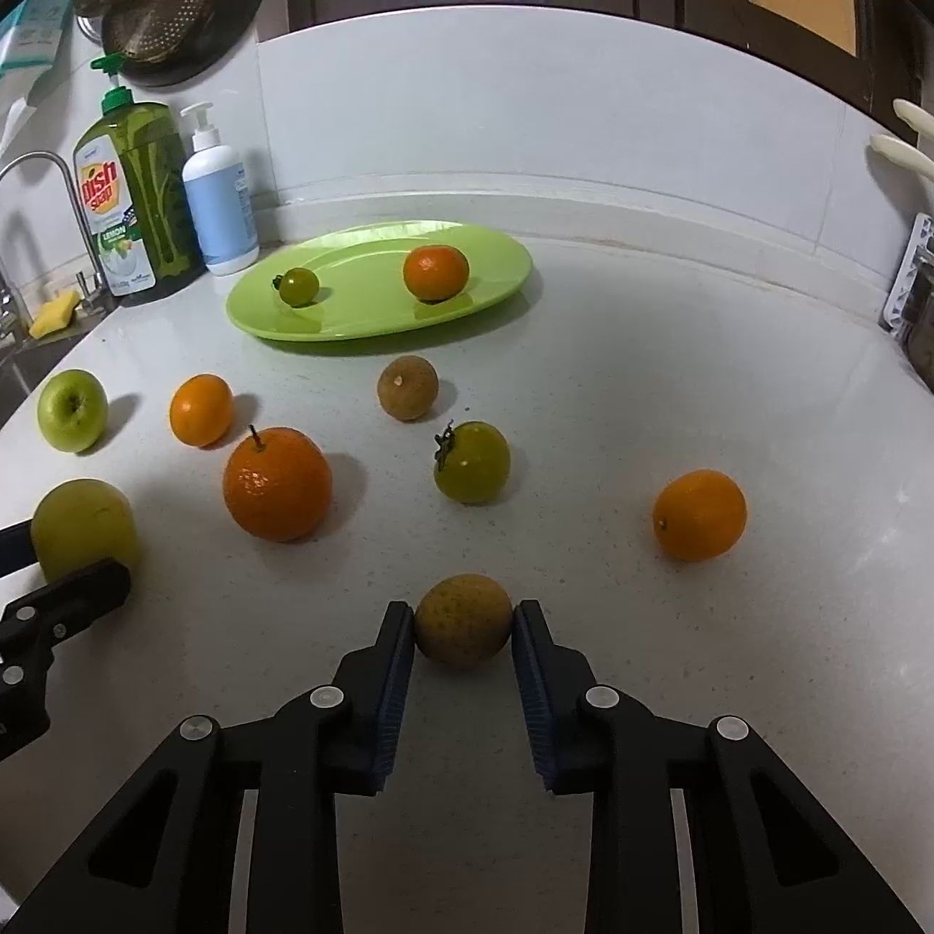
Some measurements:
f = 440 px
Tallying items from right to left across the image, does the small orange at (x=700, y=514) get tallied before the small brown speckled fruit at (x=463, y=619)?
Yes

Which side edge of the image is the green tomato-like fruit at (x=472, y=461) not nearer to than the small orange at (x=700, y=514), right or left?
Right

